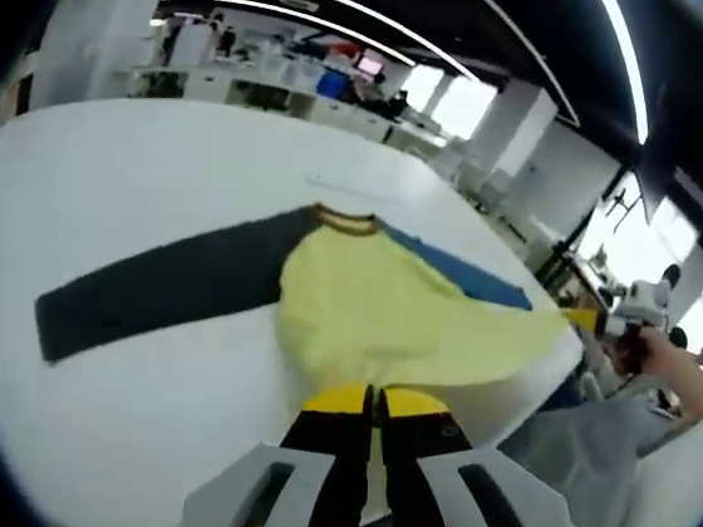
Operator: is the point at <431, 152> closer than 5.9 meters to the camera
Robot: yes
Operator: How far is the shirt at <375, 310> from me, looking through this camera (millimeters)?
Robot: ~338 millimeters
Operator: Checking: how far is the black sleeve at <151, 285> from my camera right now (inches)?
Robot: ~8.8 inches
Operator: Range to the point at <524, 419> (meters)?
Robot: ~0.278 meters
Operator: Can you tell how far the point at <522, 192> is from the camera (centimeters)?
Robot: ~421.5 centimeters
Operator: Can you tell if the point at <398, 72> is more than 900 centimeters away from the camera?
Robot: no
